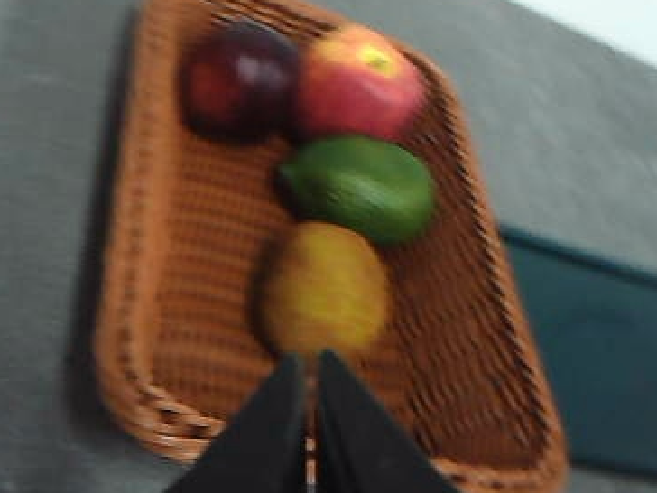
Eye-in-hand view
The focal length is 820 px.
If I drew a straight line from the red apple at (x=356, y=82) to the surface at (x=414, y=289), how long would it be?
11.2 centimeters.
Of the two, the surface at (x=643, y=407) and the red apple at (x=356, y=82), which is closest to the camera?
The red apple at (x=356, y=82).
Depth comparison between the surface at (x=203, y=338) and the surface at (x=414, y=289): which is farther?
The surface at (x=414, y=289).
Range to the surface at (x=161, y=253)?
35.1 centimeters.
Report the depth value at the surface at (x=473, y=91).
64.7 centimeters.
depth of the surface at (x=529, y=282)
51.3 centimeters.
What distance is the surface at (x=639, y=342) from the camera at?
53.5 centimeters.
